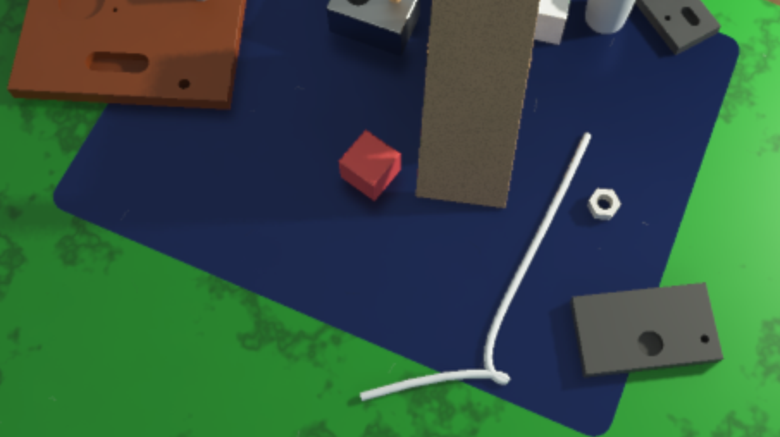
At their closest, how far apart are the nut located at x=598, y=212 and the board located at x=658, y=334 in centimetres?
6
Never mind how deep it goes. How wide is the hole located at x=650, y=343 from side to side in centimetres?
2
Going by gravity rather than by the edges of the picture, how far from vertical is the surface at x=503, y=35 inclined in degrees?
24
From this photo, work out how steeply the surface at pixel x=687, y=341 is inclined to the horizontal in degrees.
0
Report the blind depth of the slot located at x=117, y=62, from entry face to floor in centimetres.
1
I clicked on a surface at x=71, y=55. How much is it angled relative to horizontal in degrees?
0
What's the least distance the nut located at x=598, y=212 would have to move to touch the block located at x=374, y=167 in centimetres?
14
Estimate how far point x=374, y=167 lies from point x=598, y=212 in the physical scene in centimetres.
16
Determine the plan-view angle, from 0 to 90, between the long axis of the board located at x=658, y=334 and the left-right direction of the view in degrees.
6
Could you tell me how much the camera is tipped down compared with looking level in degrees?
70
